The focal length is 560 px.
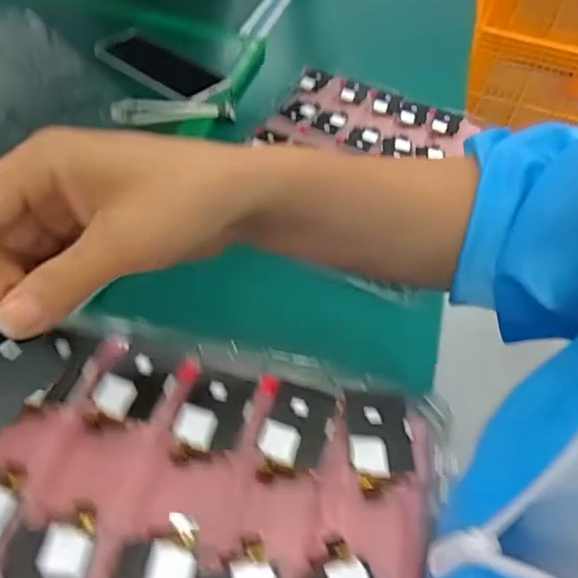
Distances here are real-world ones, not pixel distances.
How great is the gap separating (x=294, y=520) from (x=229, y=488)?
3.4cm

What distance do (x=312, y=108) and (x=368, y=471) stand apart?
1.627 feet

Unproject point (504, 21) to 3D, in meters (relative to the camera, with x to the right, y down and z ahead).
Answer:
(0.504, -0.624, 1.328)

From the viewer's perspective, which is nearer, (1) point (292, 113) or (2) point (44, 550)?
(2) point (44, 550)

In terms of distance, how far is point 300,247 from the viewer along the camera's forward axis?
0.279 meters

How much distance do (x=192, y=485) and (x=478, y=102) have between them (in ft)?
4.627

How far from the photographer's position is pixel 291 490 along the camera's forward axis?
0.896ft

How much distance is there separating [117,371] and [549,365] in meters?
0.220

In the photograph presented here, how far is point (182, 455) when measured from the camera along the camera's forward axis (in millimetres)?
276

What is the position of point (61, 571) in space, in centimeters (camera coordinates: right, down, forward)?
(-9.5, 11.8, 23.2)

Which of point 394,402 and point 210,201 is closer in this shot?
point 210,201

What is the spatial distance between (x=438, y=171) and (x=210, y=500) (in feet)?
0.701

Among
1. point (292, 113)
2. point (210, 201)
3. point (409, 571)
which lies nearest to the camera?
point (210, 201)

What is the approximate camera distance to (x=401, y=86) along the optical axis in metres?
1.289

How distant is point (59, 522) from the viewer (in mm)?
245

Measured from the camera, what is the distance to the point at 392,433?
29.9 cm

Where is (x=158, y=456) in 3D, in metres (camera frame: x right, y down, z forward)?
(-0.064, 0.082, 0.274)

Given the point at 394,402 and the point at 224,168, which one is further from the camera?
the point at 394,402

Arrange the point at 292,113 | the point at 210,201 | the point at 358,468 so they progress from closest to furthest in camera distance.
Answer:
1. the point at 210,201
2. the point at 358,468
3. the point at 292,113

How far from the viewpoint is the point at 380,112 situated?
69.5 cm

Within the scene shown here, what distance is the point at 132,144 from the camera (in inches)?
8.34

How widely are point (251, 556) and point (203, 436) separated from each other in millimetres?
62

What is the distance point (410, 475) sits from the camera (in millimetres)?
281
